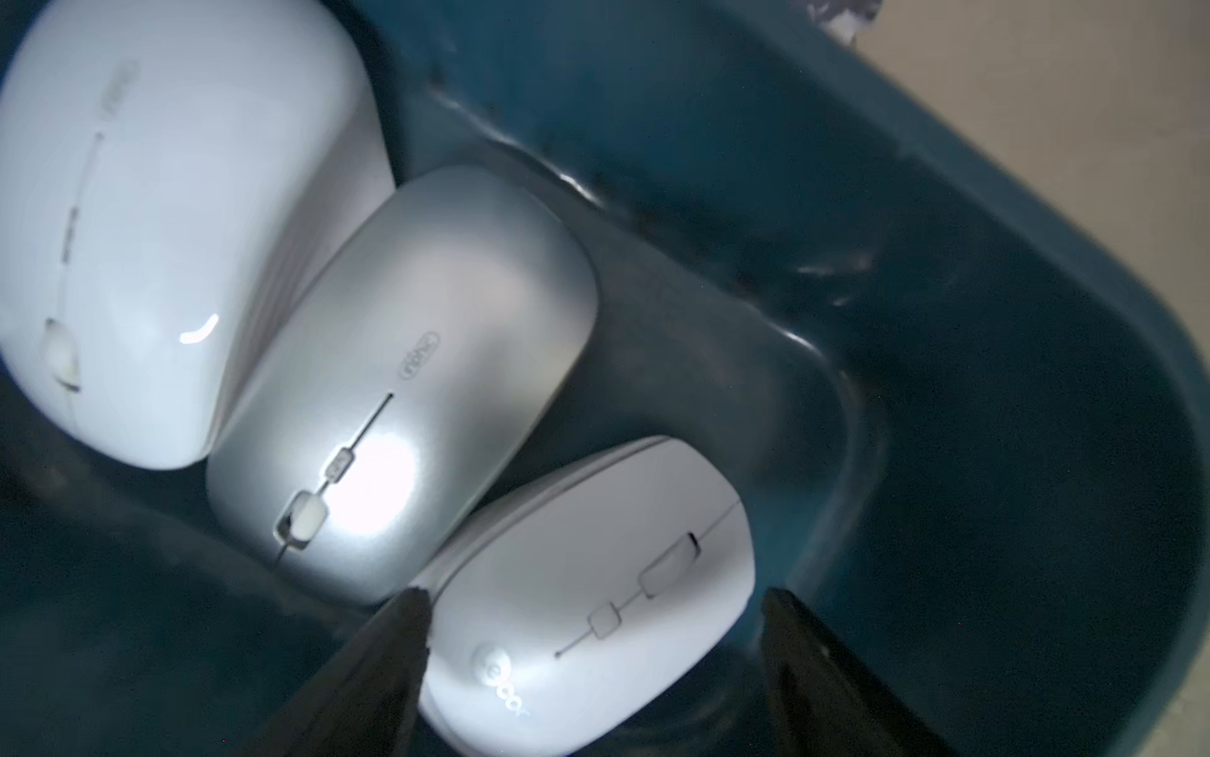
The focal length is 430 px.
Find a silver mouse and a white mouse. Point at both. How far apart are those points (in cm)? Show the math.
Silver mouse: pixel (405, 382), depth ~ 9.1 cm
White mouse: pixel (590, 585), depth ~ 9.8 cm
Gap in the image plane ~ 5.9 cm
Depth gap = 9.8 - 9.1 = 0.7 cm
Total distance = sqrt(gap in the image plane**2 + depth gap**2) = sqrt(5.9**2 + 0.7**2) = 5.9 cm
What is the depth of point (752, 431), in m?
0.125
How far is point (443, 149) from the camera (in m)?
0.111
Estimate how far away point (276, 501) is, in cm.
9.2
